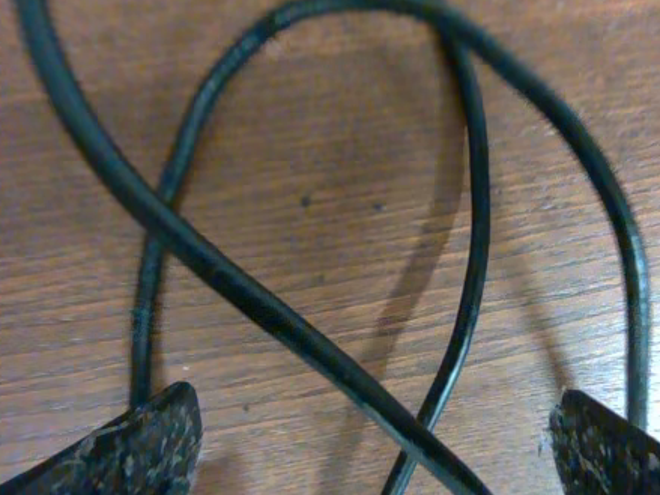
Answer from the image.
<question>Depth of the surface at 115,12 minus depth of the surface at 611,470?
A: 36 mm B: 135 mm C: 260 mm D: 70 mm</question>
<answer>D</answer>
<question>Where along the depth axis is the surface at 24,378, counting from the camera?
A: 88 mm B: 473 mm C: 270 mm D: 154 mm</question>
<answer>D</answer>
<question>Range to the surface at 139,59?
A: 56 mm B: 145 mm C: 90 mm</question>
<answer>B</answer>
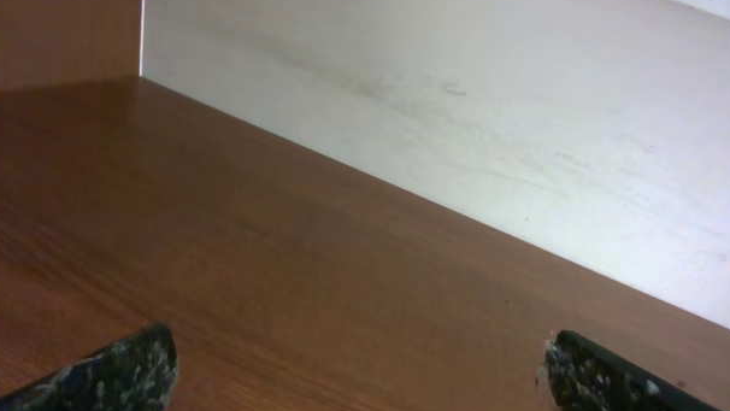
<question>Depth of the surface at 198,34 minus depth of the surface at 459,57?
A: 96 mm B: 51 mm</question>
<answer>A</answer>
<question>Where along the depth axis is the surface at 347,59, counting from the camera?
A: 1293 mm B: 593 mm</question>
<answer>B</answer>
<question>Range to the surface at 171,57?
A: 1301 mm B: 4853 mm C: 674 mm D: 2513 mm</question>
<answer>C</answer>
